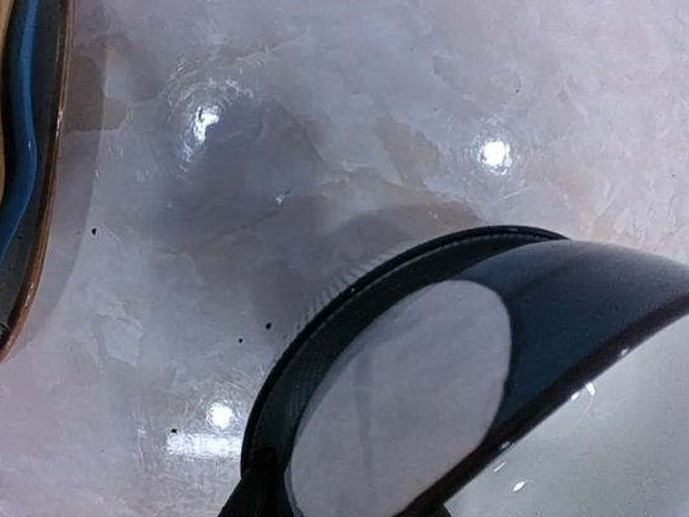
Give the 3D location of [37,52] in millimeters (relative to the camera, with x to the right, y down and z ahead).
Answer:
(-68, -46, 75)

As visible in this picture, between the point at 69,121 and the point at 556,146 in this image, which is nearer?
the point at 69,121

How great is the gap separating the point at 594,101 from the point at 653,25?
0.208 ft

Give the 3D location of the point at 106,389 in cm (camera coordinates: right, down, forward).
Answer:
(-8.3, 4.7, 13.5)

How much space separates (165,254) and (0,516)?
15.8cm

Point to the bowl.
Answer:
[576,306]

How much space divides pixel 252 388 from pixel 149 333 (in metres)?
0.040

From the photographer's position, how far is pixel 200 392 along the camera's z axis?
143 mm

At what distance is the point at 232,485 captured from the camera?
0.511ft

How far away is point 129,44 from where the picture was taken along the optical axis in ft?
0.366

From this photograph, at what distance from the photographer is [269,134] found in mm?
129

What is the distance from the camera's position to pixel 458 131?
0.143 m

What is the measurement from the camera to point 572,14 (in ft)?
0.469

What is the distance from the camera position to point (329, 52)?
0.127 m

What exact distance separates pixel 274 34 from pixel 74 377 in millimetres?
132

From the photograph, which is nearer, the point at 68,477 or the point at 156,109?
the point at 156,109

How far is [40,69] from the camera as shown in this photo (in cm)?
7.8
